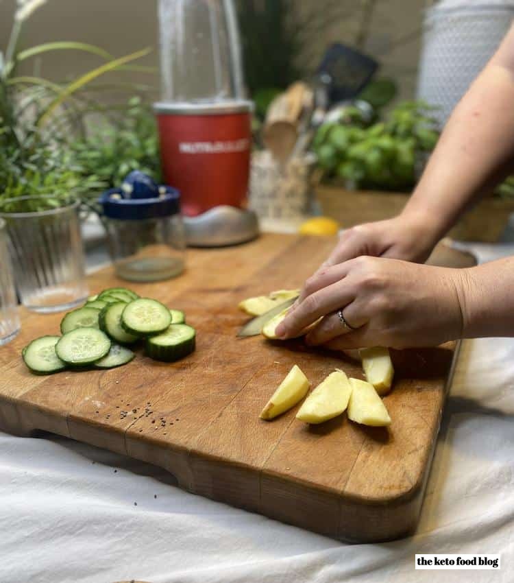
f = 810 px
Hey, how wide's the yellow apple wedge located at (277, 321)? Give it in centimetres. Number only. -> 2.6
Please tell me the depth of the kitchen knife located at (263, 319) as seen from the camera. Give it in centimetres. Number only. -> 77.7
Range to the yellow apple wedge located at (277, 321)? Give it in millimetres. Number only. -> 757
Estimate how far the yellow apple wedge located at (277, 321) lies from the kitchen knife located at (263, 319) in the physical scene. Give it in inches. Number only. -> 0.9
